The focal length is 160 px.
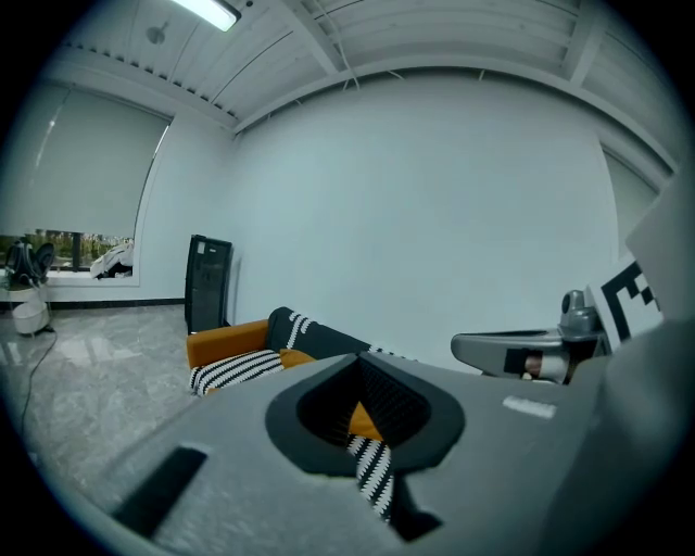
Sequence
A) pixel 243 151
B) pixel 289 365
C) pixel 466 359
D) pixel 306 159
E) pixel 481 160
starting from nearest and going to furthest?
pixel 466 359 → pixel 289 365 → pixel 481 160 → pixel 306 159 → pixel 243 151

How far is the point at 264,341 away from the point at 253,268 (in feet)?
2.216

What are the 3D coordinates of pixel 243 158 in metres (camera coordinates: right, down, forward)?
(-1.391, -1.530, 1.616)

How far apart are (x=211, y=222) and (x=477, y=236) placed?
2803 millimetres

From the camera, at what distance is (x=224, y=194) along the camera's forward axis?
178.2cm

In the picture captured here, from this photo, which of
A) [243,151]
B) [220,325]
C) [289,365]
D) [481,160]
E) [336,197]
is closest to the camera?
[289,365]

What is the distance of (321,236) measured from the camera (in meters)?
1.029

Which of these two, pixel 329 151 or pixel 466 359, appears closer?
pixel 466 359

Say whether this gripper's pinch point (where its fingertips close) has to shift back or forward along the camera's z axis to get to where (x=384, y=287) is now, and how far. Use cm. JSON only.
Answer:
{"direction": "forward", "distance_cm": 73.9}

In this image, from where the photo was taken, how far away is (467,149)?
0.644m

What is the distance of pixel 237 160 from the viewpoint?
1.706 metres

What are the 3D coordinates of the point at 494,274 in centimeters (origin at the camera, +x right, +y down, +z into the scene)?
(66.3, -0.9, 61.7)

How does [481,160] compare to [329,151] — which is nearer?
[481,160]

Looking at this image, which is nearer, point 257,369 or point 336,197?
point 257,369

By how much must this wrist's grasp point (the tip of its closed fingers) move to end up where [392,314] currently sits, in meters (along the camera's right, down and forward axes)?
(0.206, 0.147, 0.718)

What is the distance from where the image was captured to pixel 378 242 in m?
0.867

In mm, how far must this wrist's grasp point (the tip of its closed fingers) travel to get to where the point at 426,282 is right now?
741

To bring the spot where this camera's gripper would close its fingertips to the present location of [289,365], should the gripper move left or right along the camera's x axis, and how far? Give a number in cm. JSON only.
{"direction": "left", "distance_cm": 23.9}

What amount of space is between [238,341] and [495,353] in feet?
3.824

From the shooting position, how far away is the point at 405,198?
0.803 metres

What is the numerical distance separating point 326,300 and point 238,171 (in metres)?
2.083

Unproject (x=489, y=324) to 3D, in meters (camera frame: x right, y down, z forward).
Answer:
(0.647, 0.227, 0.621)

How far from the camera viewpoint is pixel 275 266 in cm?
122.1

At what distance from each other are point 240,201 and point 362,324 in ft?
5.983

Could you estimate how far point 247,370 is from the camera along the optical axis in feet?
2.411

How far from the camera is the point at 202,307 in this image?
49.69 inches

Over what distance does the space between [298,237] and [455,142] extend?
1.159 m
